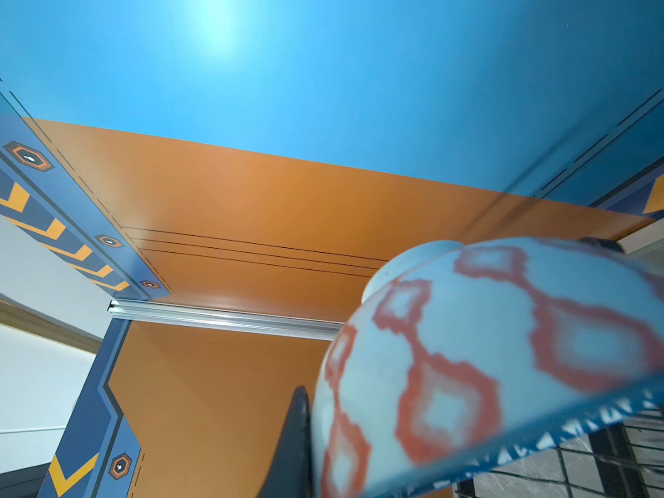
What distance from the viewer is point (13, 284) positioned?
150.9 cm

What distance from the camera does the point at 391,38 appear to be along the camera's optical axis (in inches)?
8.52

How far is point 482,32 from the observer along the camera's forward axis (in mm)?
212

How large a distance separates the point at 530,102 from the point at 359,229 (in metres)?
0.246

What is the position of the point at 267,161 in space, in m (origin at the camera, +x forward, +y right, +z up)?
(0.326, -0.077, 0.097)

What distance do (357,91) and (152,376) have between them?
2.730ft

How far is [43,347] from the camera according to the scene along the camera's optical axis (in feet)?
5.872

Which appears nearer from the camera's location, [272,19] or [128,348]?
[272,19]

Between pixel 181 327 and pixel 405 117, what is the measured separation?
80.8 cm

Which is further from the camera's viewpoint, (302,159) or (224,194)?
(224,194)

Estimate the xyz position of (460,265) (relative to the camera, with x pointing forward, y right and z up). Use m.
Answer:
(0.068, 0.030, -0.004)

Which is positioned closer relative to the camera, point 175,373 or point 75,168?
point 75,168

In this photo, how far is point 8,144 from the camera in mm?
315

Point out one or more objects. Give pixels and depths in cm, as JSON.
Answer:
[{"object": "bowl", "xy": [491, 366], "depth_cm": 5.1}]

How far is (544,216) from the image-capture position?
390 millimetres

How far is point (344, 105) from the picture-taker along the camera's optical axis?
264mm

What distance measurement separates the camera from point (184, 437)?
69.2cm

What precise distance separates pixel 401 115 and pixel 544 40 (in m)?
0.112
